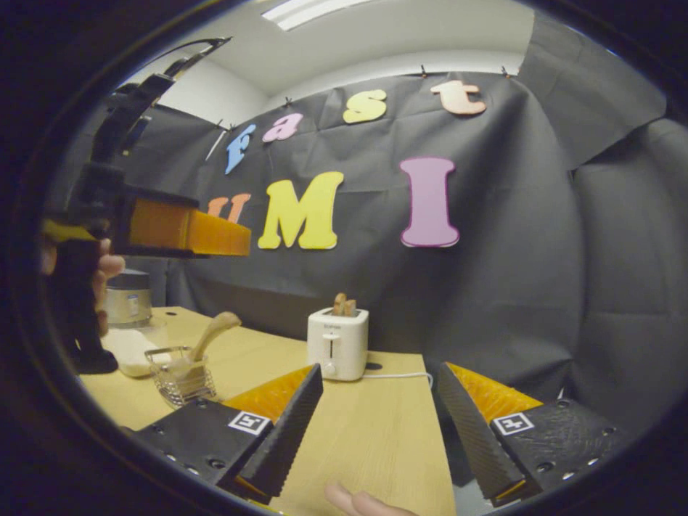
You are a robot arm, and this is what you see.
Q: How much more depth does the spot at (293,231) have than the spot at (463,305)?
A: 26.3 centimetres
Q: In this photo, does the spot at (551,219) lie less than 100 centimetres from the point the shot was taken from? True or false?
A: True
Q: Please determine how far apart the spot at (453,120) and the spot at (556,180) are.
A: 41.4 centimetres
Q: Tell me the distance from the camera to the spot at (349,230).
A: 73.8 centimetres
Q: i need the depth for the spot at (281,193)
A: 91.3 centimetres
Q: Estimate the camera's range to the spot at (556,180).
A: 46.1 centimetres
